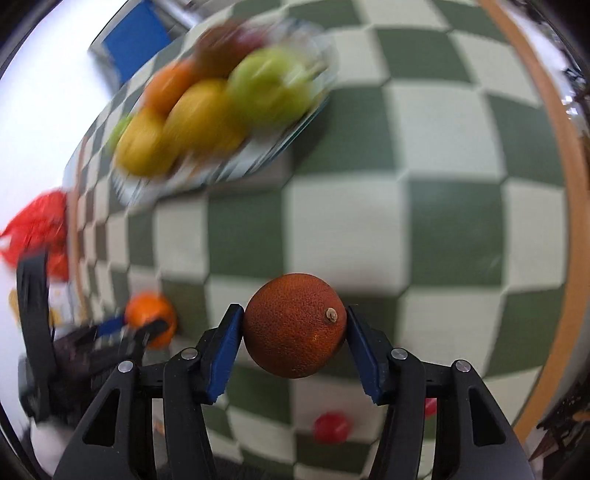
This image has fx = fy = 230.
Checking: how far is the spot at <229, 316> from the spot at <350, 358>? Give it in m. Number only.
0.104
I'm trying to tell which is farther from the camera, the spot at <254, 216> or the spot at <249, 328>.
spot at <254, 216>
Could you estimate how far the spot at <350, 358> is from the camera? Give it in m. Number only.
0.156
Estimate the true distance between the spot at <254, 216> and the spot at <249, 328>. Give it in m. Number only.
0.099
Estimate the camera's range to the spot at <229, 316>. Give it in m. Number only.
0.102
If I drew a straight line from the spot at <322, 409> to the spot at <317, 411>, how long would it be? Give it in m. Number only.
0.006
